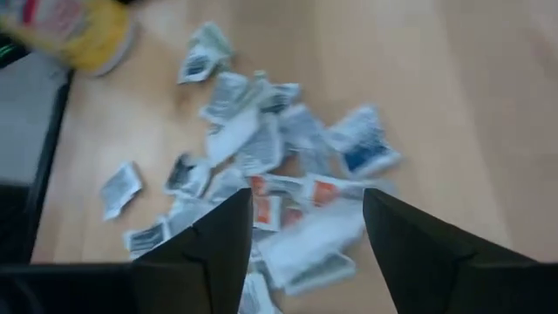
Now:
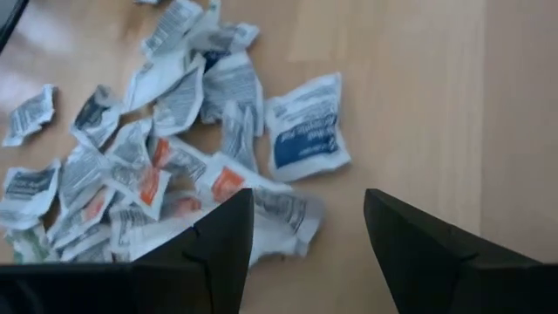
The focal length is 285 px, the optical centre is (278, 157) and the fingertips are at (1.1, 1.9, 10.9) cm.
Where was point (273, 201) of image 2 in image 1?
[359, 193]
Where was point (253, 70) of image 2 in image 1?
[310, 113]
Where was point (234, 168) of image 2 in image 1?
[323, 180]
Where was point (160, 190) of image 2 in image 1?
[275, 209]
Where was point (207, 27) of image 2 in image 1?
[269, 91]
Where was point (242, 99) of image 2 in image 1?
[310, 134]
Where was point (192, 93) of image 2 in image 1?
[269, 139]
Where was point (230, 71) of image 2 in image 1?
[293, 118]
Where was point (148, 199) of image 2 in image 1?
[264, 219]
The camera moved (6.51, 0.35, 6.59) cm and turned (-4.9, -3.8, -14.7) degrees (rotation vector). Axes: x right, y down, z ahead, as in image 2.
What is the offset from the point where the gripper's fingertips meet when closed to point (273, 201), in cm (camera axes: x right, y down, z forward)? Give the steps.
Same point in image 1: (359, 193)
Lens distortion: small
With the camera's turn undone = (359, 193) rotated by (4.9, 3.8, 14.7) degrees = (370, 191)
Disparity in x = 370 − 273 = 97 px
Pixels from centre = 370 − 278 = 92 px
Depth = (focal length × move right − pixels from centre × move ahead) / disparity = (285 × 6.51 − 92 × 6.59) / 97 = (1855.35 − 606.28) / 97 = 1249.07 / 97 = 12.9 cm
Right of the camera = (x − centre x) × depth / focal length = (273 − 278) × 12.9 / 285 = -0.2 cm
Down from the camera = (y − centre y) × depth / focal length = (201 − 157) × 12.9 / 285 = 2.0 cm
Offset = (right, down, depth) − fingertips = (-0.2, 2.0, 12.9) − (1.1, 1.9, 10.9) = (-1.3, 0.1, 2.0) cm
Would closing now pinch that exact spot? no
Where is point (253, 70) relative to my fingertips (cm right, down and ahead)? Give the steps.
Same point in image 1: (310, 113)
Lens distortion: small
With the camera's turn undone = (310, 113) rotated by (4.9, 3.8, 14.7) degrees = (343, 100)
Disparity in x = 343 − 253 = 90 px
Pixels from centre = 343 − 278 = 65 px
Depth = (focal length × move right − pixels from centre × move ahead) / disparity = (285 × 6.51 − 65 × 6.59) / 90 = (1855.35 − 428.35) / 90 = 1427 / 90 = 15.9 cm
Right of the camera = (x − centre x) × depth / focal length = (253 − 278) × 15.9 / 285 = -1.4 cm
Down from the camera = (y − centre y) × depth / focal length = (70 − 157) × 15.9 / 285 = -4.9 cm
Offset = (right, down, depth) − fingertips = (-1.4, -4.9, 15.9) − (1.1, 1.9, 10.9) = (-2.5, -6.8, 5.0) cm
Would closing now pinch that exact spot? no
